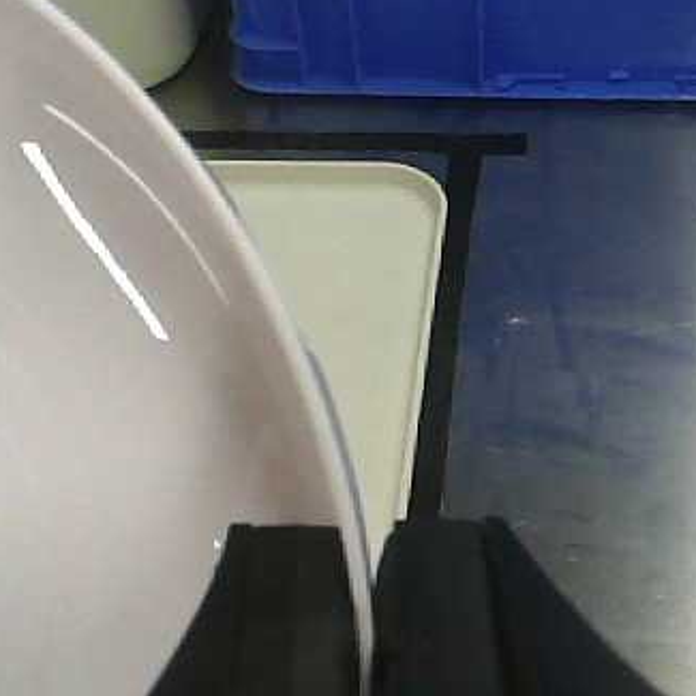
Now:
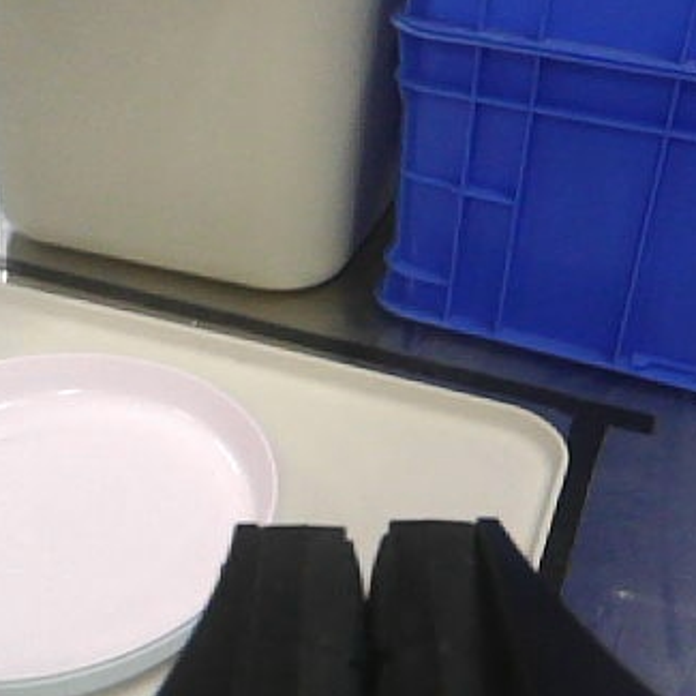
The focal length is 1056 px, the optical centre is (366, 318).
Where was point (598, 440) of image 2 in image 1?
[475, 173]
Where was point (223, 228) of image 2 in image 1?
hidden
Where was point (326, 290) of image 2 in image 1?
[181, 81]
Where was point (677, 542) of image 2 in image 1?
[562, 257]
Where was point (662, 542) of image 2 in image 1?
[548, 261]
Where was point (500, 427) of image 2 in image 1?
[378, 185]
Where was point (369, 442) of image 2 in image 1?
[254, 233]
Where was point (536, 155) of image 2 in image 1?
out of view
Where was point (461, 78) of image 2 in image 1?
out of view
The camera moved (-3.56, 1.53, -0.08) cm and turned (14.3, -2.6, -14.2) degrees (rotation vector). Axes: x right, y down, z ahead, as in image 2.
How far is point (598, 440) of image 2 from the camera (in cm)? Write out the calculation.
In image 1: (475, 173)
Lens distortion: small
Without the rotation = (475, 173) rotated by (-14.3, 2.6, 14.2) degrees = (523, 473)
Disparity in x = 523 - 598 = -75 px
Pixels from centre = 523 - 366 = 157 px
Depth = (focal length * move right - pixels from centre * move ahead) / disparity = (1056 * (-3.56) - 157 * (-0.08)) / (-75) = (-3759.36 - (-12.56)) / (-75) = -3746.8 / (-75) = 50.0 cm
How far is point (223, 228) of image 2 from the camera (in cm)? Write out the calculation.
In image 1: hidden, so can't triangulate
Depth ≈ 59.1 cm
